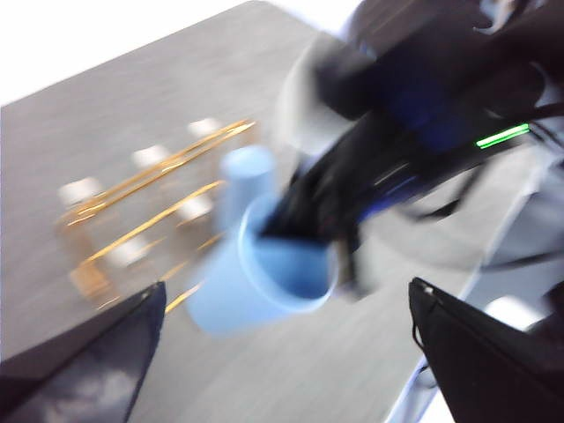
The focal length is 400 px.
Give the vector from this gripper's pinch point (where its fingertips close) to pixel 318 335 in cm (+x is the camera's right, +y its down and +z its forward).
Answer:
(3.9, 13.2, 38.2)

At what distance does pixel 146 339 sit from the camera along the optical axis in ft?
0.38

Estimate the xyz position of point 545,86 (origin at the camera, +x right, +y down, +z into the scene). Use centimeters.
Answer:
(12.5, -6.1, 19.5)

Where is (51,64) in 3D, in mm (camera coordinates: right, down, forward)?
(-421, -262, 714)

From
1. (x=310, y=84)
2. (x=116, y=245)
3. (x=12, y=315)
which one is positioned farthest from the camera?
(x=116, y=245)

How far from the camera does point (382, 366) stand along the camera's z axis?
501 mm

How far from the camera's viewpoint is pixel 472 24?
0.625 ft

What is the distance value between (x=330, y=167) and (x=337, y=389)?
1.048 feet

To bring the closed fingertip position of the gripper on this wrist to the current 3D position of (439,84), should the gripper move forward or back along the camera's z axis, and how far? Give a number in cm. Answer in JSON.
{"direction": "forward", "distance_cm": 7.2}

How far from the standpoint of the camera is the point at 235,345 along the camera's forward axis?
49.5cm

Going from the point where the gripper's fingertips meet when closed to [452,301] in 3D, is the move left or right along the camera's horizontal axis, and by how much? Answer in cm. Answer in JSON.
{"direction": "right", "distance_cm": 4.5}

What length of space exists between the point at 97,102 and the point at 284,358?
56.1cm

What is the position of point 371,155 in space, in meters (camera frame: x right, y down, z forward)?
(0.051, -0.035, 0.244)

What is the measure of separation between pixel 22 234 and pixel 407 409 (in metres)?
0.55

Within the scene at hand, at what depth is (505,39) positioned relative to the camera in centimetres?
19.0

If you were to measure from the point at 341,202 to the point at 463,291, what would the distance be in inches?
15.67

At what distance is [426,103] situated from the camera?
0.21 m

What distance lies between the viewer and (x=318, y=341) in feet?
1.67

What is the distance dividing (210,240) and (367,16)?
16.83 inches

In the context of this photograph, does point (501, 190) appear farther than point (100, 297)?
Yes

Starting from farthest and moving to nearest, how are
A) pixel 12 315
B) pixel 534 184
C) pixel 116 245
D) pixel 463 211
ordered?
pixel 534 184
pixel 463 211
pixel 116 245
pixel 12 315

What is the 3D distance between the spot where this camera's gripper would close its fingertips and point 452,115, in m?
0.14

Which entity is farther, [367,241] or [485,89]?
[367,241]

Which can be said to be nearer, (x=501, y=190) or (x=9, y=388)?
(x=9, y=388)

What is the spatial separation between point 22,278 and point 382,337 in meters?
0.47

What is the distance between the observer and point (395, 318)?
1.777 ft

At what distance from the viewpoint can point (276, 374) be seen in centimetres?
47.9
